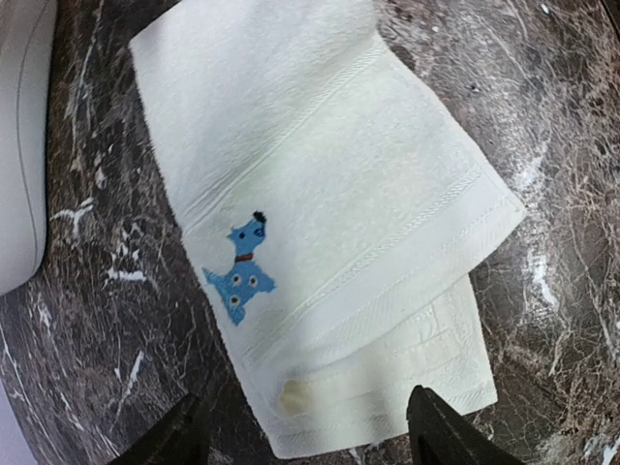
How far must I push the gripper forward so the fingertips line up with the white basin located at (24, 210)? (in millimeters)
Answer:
121 mm
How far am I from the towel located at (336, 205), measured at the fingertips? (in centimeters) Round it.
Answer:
8 cm
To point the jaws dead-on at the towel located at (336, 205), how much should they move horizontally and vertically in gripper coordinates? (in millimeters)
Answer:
right by 12 mm, up by 41 mm
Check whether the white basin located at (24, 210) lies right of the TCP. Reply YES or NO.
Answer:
NO
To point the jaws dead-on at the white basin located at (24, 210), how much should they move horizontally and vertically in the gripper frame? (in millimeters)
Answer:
left by 218 mm, up by 24 mm
